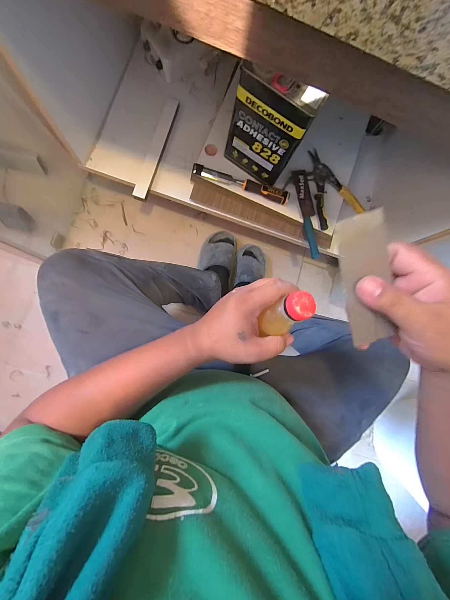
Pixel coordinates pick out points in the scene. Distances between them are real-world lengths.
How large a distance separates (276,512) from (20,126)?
1.043 meters

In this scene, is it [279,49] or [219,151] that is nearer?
[279,49]

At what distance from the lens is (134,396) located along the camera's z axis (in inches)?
11.70

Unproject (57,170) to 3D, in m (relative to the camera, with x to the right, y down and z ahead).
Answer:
(-0.546, -0.423, 0.797)

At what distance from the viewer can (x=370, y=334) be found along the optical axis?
22.6 cm

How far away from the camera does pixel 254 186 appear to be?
2.223ft

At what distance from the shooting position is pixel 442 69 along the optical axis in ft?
0.782

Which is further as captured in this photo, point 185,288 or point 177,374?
point 185,288

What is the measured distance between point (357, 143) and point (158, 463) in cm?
99.3

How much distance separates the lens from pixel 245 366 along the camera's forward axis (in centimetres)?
45.6

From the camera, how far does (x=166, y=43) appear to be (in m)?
0.668

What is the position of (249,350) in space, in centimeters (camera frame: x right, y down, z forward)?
(2.8, 5.7, 27.5)

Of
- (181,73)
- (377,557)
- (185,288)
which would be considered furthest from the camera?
(181,73)

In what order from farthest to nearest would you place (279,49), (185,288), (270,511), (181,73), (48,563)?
(181,73)
(185,288)
(279,49)
(270,511)
(48,563)

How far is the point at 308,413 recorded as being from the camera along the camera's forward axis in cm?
46.4

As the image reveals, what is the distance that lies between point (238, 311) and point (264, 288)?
1.52 inches

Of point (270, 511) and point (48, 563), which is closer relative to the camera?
point (48, 563)

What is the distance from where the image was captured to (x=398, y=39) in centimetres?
22.7

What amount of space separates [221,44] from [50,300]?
1.482 feet

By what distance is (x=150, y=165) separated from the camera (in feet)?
2.239

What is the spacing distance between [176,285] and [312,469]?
0.494 m

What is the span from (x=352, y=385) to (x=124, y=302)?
0.470m

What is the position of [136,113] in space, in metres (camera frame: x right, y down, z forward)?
(-0.253, -0.530, 0.694)
